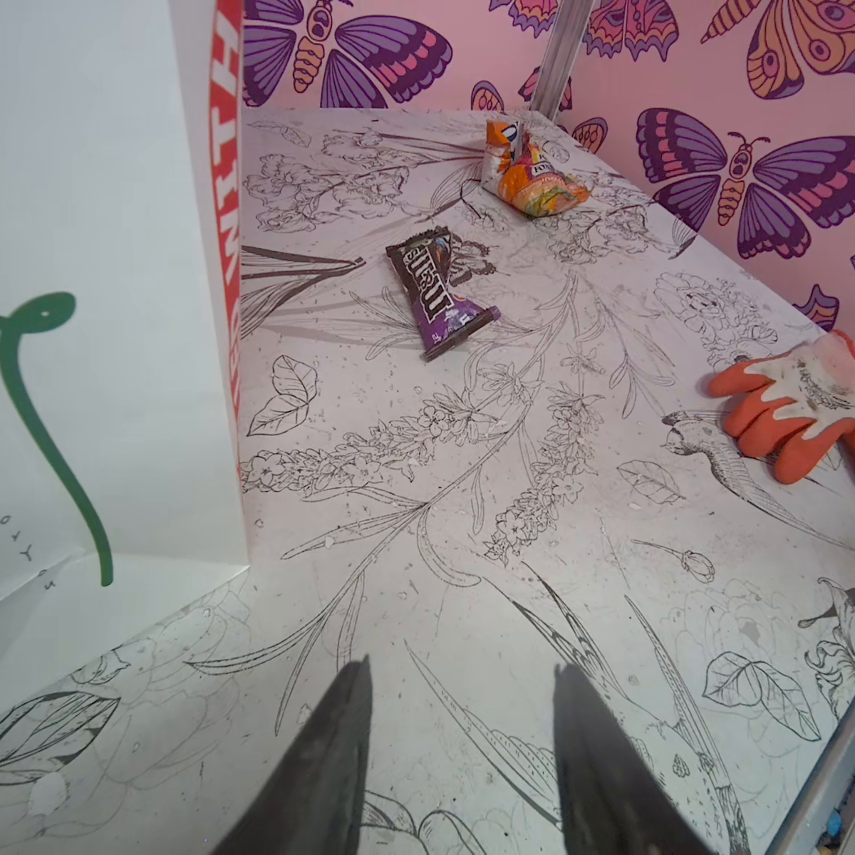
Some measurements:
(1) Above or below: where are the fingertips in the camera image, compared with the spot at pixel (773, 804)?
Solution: above
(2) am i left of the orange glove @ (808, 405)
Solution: yes
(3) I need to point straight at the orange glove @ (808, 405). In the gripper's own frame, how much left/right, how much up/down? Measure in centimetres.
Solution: 29.4 right and 8.7 down
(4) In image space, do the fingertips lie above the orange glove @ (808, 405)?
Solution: no
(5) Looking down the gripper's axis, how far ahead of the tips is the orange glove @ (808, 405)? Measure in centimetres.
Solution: 30.7
